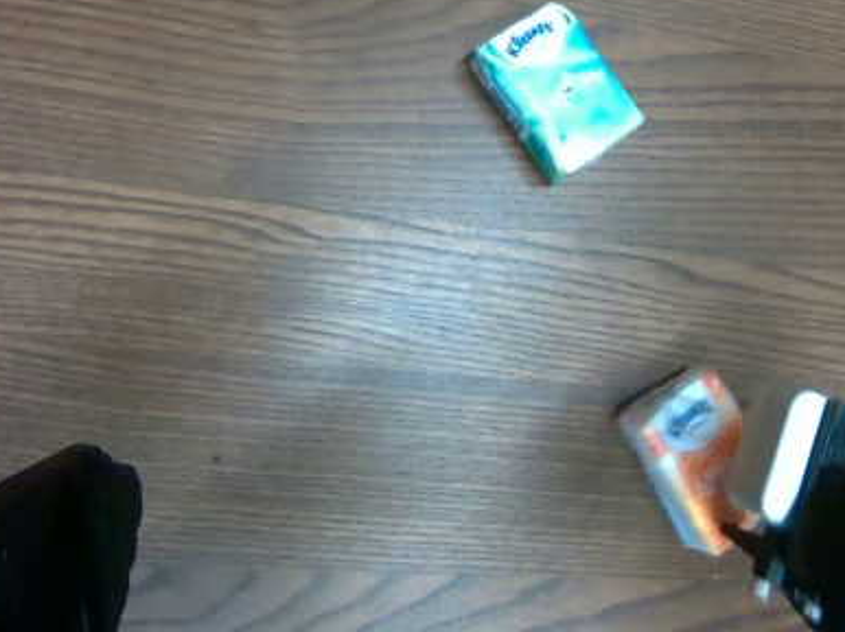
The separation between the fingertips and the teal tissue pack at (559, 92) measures 267 millimeters.
